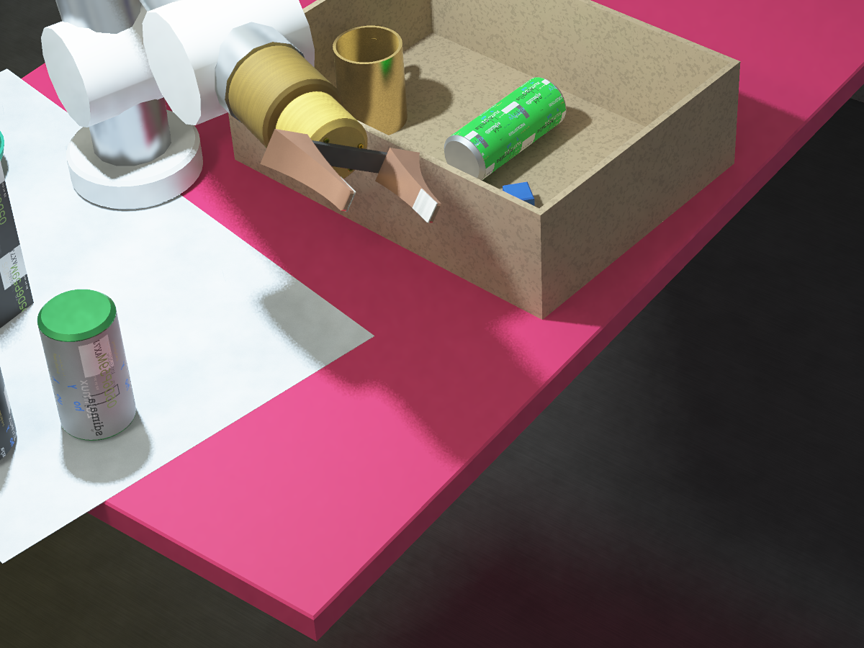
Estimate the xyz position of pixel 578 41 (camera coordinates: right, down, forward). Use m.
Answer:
(0.148, -0.286, 2.041)

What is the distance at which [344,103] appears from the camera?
2.036 meters

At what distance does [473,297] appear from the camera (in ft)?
6.095

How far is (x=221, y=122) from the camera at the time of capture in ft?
6.852

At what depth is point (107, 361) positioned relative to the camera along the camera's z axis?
1.686m

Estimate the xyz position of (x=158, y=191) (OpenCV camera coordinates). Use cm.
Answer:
(-26.8, -12.9, 197.3)

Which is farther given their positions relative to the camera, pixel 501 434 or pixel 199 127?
pixel 199 127

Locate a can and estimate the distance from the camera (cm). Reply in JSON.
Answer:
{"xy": [87, 363], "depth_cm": 167.5}

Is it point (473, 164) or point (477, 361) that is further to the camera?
point (473, 164)

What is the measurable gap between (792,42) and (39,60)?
1.635 m

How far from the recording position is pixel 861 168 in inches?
120.39

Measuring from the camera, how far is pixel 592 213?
5.967 ft

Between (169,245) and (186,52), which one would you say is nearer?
(186,52)

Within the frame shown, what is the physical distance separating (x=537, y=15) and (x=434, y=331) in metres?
0.415

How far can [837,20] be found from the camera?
85.66 inches

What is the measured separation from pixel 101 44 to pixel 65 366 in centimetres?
36.3

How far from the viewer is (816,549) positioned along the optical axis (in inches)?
97.71

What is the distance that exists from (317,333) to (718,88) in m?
0.446
